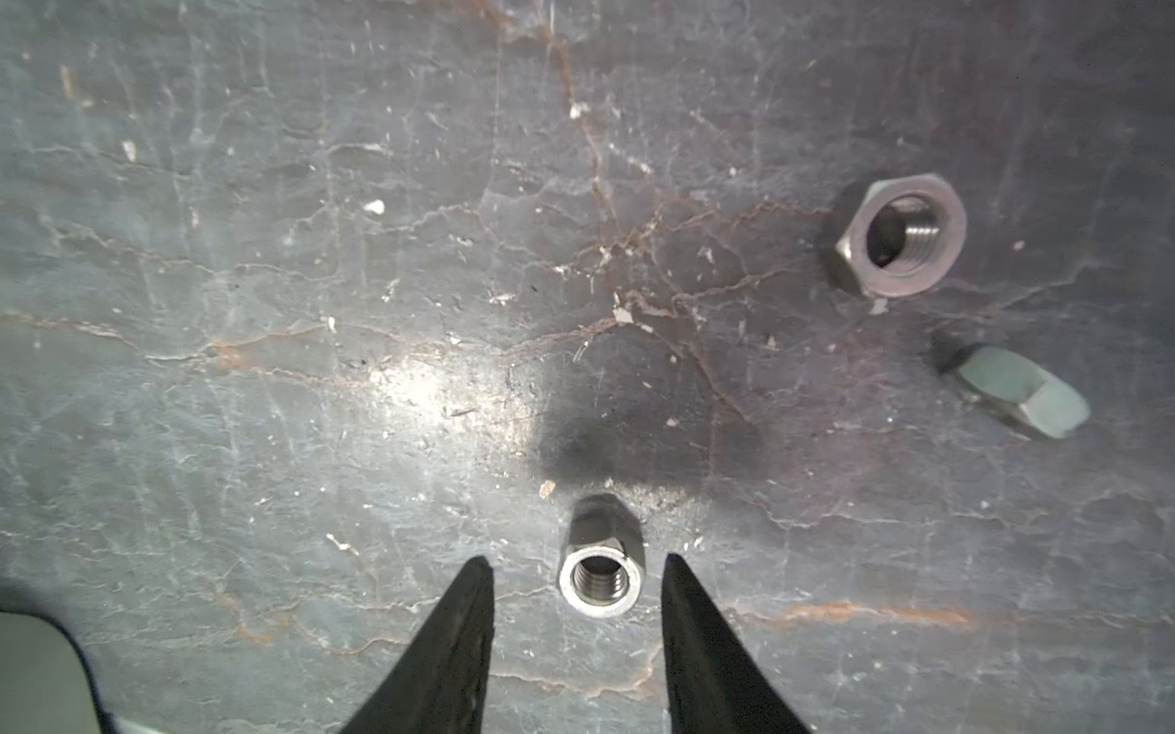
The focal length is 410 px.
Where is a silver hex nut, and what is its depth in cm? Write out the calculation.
Pixel: (600, 575)
Opposite edges: (561, 550), (645, 561)
Span in the image = sqrt((645 - 561)^2 + (561 - 550)^2) = 85 px
Actual span: about 2.4 cm
Depth = focal length * actual span / span in the image = 410 * 2.4 / 85 = 11.6 cm
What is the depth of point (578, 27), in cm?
9.6
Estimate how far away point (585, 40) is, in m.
0.10
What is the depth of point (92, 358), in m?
0.13
